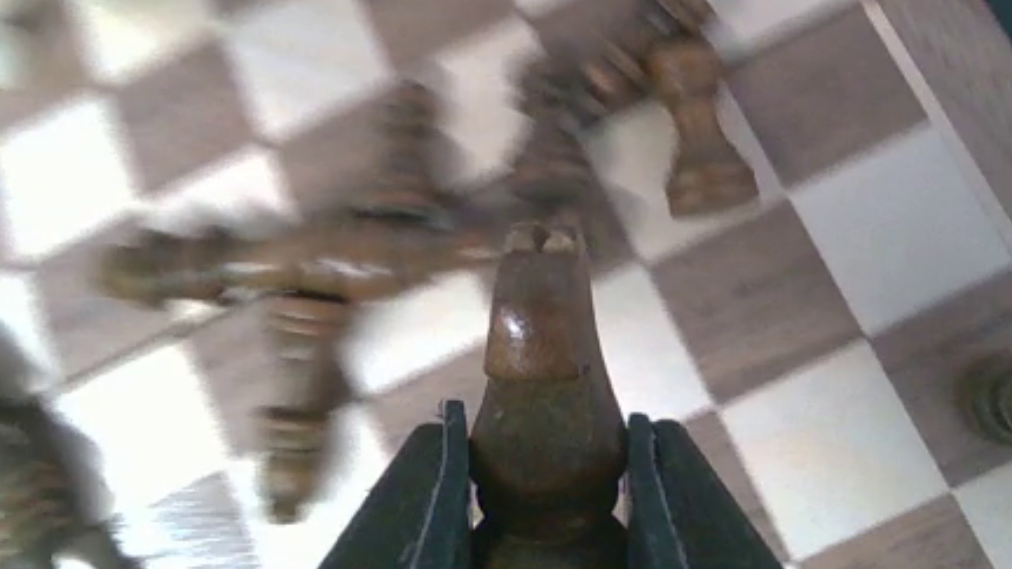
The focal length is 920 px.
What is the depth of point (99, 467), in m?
0.186
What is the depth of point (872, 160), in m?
0.175
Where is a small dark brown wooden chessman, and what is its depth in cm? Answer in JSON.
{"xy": [26, 513], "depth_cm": 18.6}
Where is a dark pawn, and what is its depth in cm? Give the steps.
Location: (708, 179)
Opposite edges: (674, 40), (716, 211)
Span in pixels = √((716 − 674)² + (211 − 40)²) = 176 px
True span ≈ 3.3 cm
Depth = focal length × true span / span in pixels = 920 × 3.3 / 176 = 17.2 cm
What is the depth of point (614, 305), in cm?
17.7
